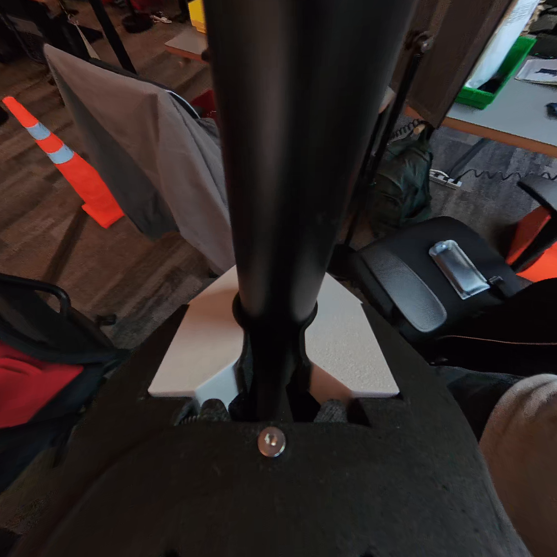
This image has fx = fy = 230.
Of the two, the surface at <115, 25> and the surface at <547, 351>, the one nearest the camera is the surface at <547, 351>.
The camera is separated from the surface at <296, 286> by 0.07 meters.
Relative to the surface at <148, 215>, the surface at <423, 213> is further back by 0.33 meters.
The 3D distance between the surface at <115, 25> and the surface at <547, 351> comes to 5.16 meters.
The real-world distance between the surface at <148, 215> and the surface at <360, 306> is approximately 1.05 meters.
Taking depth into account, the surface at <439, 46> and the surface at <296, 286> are 0.79 meters apart.
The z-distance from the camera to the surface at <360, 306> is 0.09 meters.
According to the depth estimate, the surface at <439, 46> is 0.53 meters from the camera.
